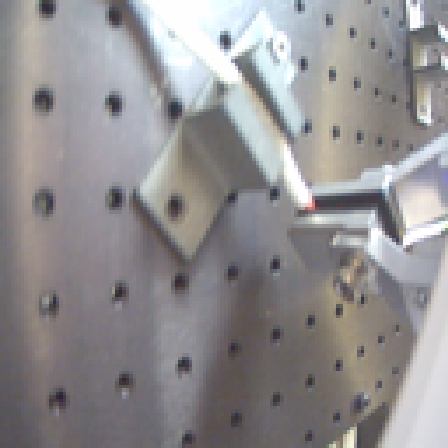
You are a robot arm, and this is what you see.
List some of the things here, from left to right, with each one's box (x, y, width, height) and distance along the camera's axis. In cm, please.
metal angle bracket: [136, 14, 168, 248], 12.8 cm
metal angle bracket: [406, 0, 42, 126], 25.4 cm

